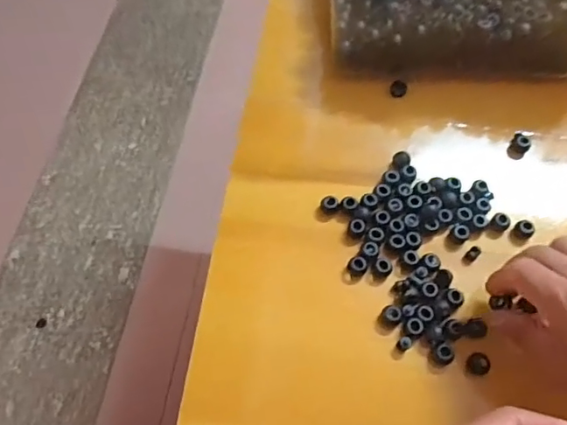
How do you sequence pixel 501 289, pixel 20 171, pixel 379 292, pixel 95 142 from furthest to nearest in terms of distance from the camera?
1. pixel 20 171
2. pixel 95 142
3. pixel 379 292
4. pixel 501 289

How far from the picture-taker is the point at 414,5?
1.485 ft

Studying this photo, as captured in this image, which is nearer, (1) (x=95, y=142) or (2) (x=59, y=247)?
(2) (x=59, y=247)

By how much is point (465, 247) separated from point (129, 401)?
2.038 feet

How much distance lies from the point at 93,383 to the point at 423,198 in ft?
2.144

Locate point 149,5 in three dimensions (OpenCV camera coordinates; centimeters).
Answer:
(-32.7, -50.3, 127.5)

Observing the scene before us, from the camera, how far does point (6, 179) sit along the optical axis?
125.4 cm

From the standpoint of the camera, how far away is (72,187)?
3.363ft

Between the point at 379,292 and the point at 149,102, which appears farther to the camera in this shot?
the point at 149,102

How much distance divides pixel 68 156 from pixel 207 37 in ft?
1.383

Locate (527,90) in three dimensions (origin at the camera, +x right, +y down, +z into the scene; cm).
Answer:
(24.4, -12.2, 52.5)

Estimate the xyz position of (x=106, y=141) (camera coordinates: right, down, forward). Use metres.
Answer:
(-0.361, -0.145, 1.069)

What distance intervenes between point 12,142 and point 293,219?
1.125 metres

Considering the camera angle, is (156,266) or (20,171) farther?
(20,171)

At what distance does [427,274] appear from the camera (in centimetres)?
40.7

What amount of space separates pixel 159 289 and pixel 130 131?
14.55 inches

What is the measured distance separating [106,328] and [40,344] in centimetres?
10.5

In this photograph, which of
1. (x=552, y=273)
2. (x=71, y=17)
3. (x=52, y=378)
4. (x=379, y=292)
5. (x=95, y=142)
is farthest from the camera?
(x=71, y=17)

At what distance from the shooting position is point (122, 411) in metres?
0.825

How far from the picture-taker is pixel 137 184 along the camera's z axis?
1018mm

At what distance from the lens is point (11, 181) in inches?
49.77

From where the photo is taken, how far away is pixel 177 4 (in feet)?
4.173

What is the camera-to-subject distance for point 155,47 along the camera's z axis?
3.930 feet
